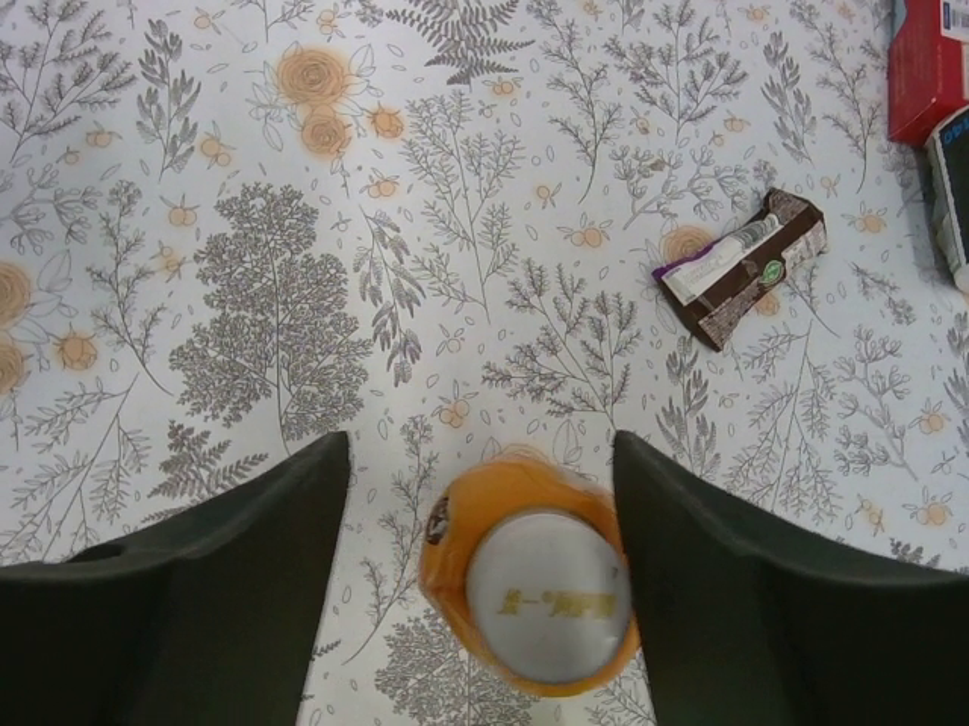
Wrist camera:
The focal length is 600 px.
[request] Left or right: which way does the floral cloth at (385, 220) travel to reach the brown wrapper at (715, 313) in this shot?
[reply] right
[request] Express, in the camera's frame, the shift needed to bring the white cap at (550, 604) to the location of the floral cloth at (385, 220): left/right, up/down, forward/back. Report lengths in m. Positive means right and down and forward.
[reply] (-0.073, -0.137, 0.237)
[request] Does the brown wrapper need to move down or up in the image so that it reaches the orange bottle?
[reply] down
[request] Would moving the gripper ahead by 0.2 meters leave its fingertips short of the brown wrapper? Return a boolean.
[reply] false
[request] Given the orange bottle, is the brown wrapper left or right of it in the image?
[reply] right
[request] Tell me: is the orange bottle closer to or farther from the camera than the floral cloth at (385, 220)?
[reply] closer
